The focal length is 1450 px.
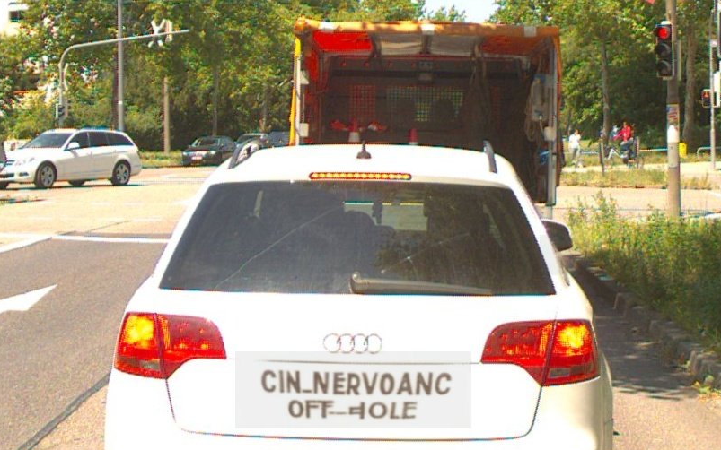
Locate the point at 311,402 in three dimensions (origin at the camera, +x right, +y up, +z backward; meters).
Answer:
(-0.15, -0.51, -4.43)

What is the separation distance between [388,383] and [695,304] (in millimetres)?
7243

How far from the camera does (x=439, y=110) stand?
15033 mm

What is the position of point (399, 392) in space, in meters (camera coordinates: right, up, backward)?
(0.12, -0.48, -4.45)

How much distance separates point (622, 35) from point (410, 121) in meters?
56.4

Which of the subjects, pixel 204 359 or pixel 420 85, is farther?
pixel 420 85

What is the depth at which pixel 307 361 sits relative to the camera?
4.36m

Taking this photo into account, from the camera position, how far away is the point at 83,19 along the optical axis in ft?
238

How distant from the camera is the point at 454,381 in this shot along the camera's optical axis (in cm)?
428

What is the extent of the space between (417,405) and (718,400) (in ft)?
14.5

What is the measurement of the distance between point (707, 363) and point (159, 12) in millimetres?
68250

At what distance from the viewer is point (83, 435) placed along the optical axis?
7.26 metres

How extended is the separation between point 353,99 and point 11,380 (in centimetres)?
691

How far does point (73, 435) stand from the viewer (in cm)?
731

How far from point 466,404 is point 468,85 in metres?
10.8

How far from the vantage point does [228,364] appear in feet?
14.3

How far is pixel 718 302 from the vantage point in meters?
9.88

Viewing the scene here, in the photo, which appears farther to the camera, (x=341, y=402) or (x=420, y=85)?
(x=420, y=85)

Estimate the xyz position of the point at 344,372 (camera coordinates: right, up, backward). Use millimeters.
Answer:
(-48, -418, -4349)

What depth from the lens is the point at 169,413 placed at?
14.5 feet
